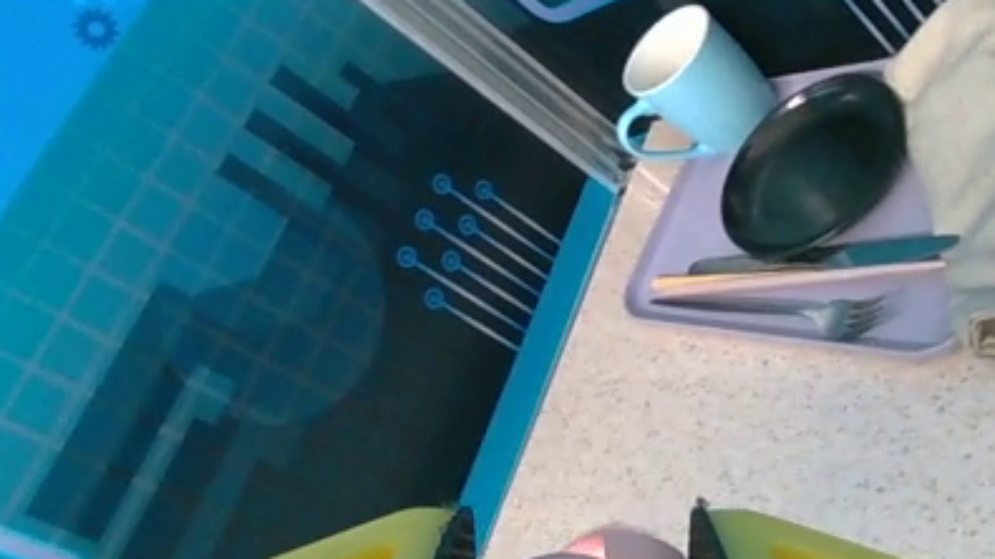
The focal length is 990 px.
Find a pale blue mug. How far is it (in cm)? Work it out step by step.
Pixel: (688, 71)
Edges: (635, 48), (736, 149)
Apparent span = √((736 − 635)² + (149 − 48)²) = 143 px
Real span ≈ 11.2 cm
Distance from the camera = focal length × real span ÷ apparent span = 990 × 11.2 ÷ 143 = 77.5 cm
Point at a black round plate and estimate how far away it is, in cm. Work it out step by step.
Pixel: (822, 159)
Edges: (736, 245), (889, 92)
Apparent span = √((889 − 736)² + (245 − 92)²) = 216 px
Real span ≈ 14.7 cm
Distance from the camera = focal length × real span ÷ apparent span = 990 × 14.7 ÷ 216 = 67.4 cm
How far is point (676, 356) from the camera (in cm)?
71.3
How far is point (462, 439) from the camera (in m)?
0.841
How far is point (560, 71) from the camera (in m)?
0.911
